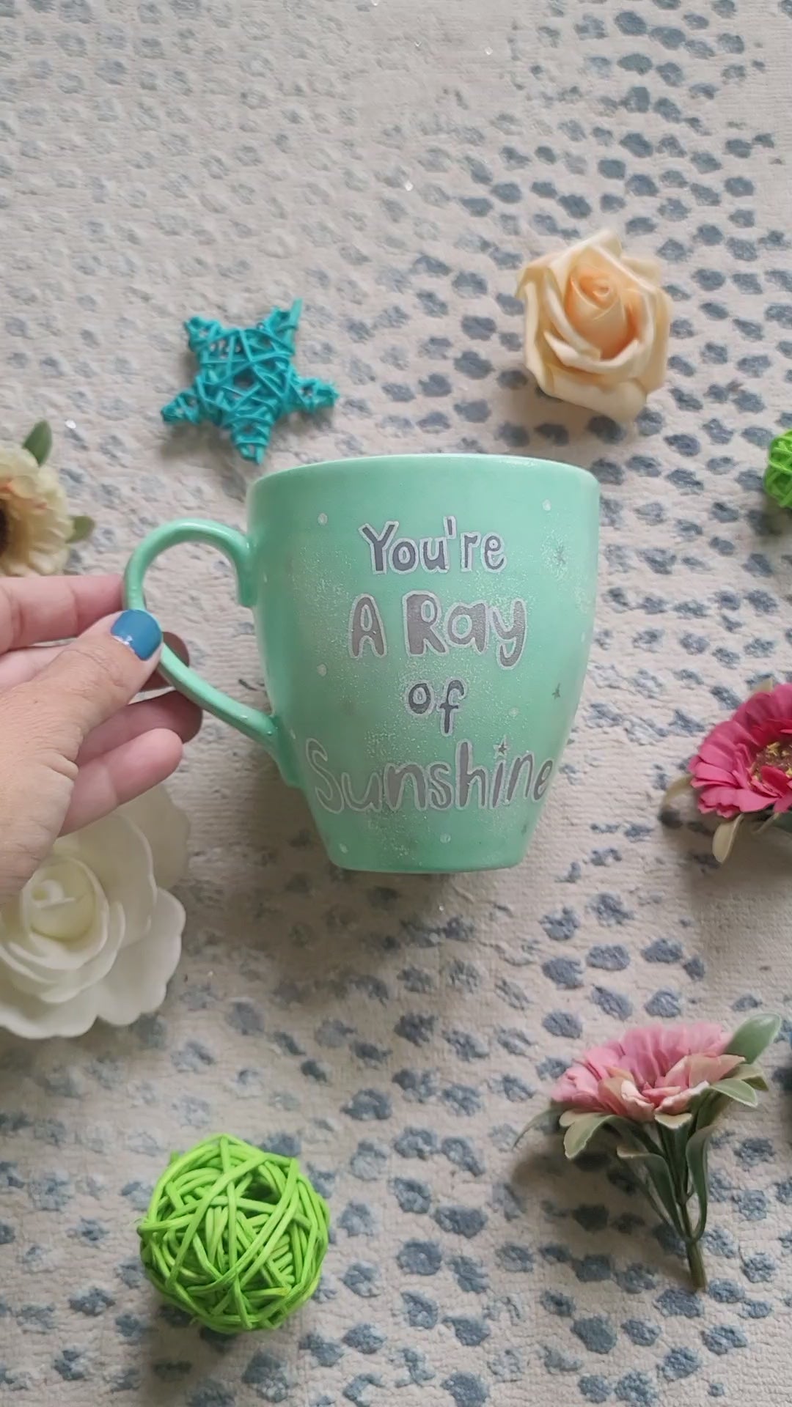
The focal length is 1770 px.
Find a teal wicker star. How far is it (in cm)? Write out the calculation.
Position in the image: (247, 380)
Opposite edges: (162, 414), (290, 362)
Apparent size = √((290 - 162)² + (414 - 362)²) = 138 px
Real size ≈ 4.2 cm
Depth = focal length · real size / apparent size = 1770 · 4.2 / 138 = 53.9 cm
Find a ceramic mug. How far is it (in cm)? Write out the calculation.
Position in the image: (413, 645)
Opposite edges: (388, 459), (443, 868)
Apparent size = √((443 - 388)² + (868 - 459)²) = 413 px
Real size ≈ 10.8 cm
Depth = focal length · real size / apparent size = 1770 · 10.8 / 413 = 46.3 cm
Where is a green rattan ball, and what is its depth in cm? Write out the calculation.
Position in the image: (234, 1235)
Opposite edges: (195, 1147), (275, 1327)
Apparent size = √((275 - 195)² + (1327 - 1147)²) = 197 px
Real size ≈ 5.2 cm
Depth = focal length · real size / apparent size = 1770 · 5.2 / 197 = 46.7 cm
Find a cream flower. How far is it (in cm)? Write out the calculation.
Position in the image: (596, 325)
Opposite edges: (576, 245), (620, 420)
Apparent size = √((620 - 576)² + (420 - 245)²) = 180 px
Real size ≈ 5.4 cm
Depth = focal length · real size / apparent size = 1770 · 5.4 / 180 = 53.1 cm
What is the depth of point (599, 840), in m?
0.530
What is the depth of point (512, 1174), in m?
0.510
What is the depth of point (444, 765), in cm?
46.4
